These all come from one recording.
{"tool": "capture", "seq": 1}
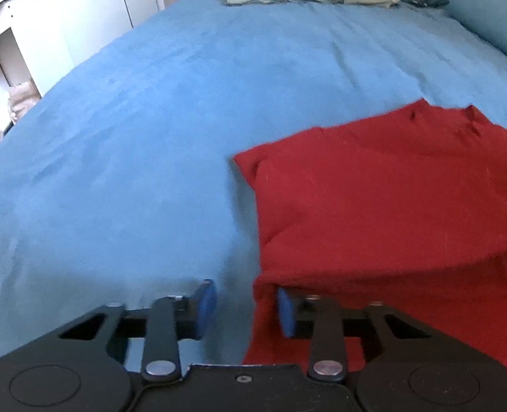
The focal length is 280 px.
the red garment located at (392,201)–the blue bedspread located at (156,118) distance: 26.1 centimeters
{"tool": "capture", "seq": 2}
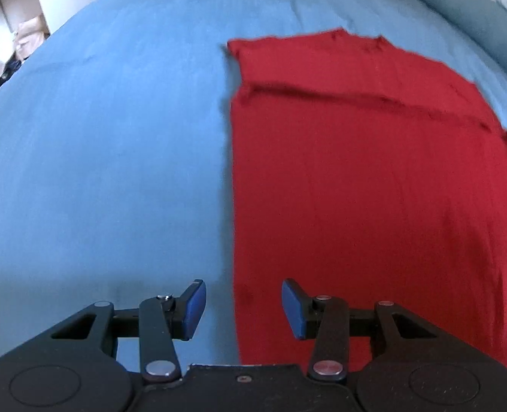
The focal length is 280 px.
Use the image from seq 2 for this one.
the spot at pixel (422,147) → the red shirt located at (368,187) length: 11.2 centimeters
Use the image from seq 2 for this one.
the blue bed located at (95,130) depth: 29.0 centimeters
